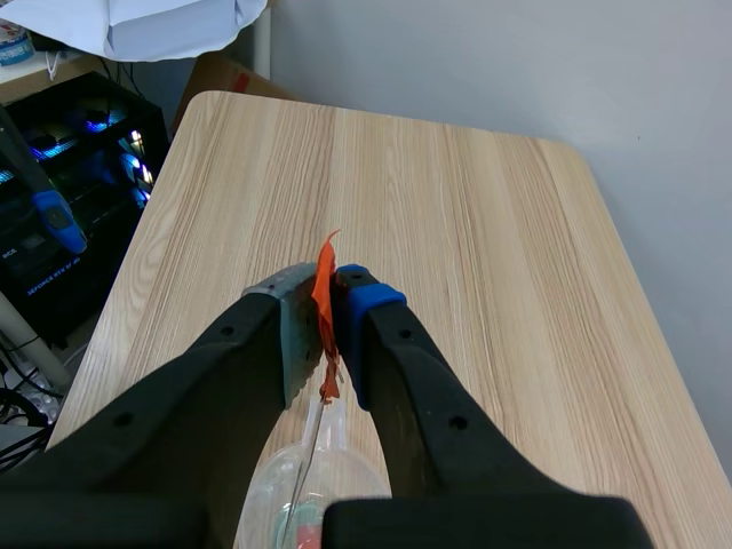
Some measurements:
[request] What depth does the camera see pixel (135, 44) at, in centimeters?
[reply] 65.0 centimeters
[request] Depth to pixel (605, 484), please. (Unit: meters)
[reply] 0.400 meters
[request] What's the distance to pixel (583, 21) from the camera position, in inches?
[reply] 23.7 inches
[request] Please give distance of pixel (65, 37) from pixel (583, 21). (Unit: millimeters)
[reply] 706 millimeters
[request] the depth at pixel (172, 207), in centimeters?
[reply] 50.7 centimeters
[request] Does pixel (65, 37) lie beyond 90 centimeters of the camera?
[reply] no
